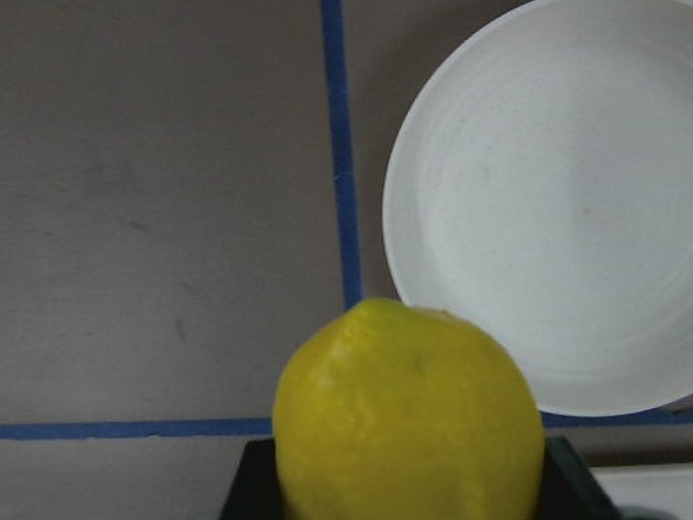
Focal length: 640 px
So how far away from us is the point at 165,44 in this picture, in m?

0.312 m.

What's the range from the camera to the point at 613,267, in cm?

The camera is 32.0 cm from the point at 613,267.

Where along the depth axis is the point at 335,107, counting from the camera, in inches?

Approximately 12.3 in.

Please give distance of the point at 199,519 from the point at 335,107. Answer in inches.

The distance is about 9.6 in.

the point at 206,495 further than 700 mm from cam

No

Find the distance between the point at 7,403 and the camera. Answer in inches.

It's roughly 14.3 in from the lens.

